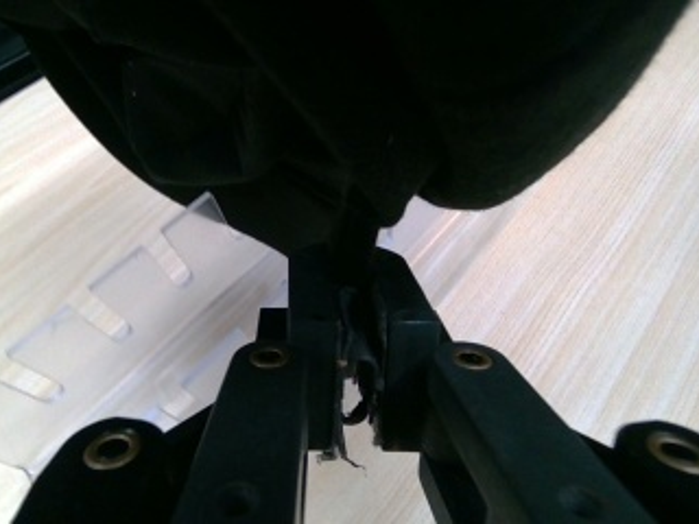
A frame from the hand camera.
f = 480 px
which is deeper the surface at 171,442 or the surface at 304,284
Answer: the surface at 304,284
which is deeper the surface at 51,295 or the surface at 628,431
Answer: the surface at 51,295
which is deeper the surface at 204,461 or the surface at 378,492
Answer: the surface at 378,492
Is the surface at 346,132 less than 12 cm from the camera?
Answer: yes
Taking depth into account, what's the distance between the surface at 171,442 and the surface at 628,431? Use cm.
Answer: 6 cm
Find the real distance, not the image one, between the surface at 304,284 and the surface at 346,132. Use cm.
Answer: 4 cm
